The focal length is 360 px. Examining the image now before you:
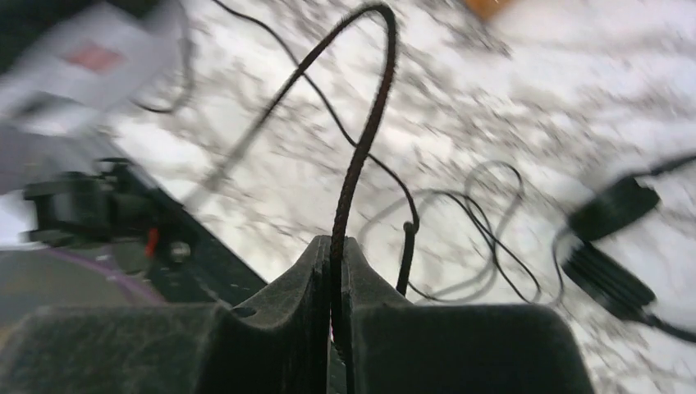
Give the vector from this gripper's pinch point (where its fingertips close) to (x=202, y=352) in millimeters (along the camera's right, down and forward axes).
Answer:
(-9, -4, -115)

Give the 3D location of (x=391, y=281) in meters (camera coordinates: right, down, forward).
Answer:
(0.047, 0.095, 0.408)

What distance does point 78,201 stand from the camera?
1.340 ft

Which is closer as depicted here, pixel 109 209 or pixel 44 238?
pixel 44 238

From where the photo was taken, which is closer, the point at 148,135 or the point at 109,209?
the point at 109,209

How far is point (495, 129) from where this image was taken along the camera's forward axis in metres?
0.37

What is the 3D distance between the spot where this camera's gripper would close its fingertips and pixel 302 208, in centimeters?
30.2

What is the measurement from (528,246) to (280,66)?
364 millimetres

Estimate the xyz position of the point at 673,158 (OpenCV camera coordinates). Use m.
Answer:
(0.295, -0.037, 0.321)

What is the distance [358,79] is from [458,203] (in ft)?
0.61

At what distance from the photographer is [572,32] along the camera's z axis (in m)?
0.35

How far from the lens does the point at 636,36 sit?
33.1cm

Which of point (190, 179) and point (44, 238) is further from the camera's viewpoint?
point (190, 179)

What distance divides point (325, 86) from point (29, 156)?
57.7 cm

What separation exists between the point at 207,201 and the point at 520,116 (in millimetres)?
408

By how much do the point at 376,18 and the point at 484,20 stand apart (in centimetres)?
12.2

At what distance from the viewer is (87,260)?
57.2cm

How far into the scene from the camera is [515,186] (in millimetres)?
365

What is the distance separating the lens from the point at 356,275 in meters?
0.10

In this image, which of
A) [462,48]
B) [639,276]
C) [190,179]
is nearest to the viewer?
[639,276]

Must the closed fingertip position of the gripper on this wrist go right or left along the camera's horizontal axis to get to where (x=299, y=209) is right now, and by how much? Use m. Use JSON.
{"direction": "left", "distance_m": 0.058}

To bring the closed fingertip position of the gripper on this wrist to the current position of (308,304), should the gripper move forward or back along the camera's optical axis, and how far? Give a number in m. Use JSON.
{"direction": "back", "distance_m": 0.065}

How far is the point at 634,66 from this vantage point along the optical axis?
0.33 meters

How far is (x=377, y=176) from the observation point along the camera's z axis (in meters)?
0.41

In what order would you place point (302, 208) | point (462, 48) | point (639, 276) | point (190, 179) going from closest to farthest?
1. point (639, 276)
2. point (462, 48)
3. point (302, 208)
4. point (190, 179)

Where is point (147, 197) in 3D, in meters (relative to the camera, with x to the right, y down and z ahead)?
(-0.299, -0.003, 0.522)

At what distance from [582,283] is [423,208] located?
6.40 inches
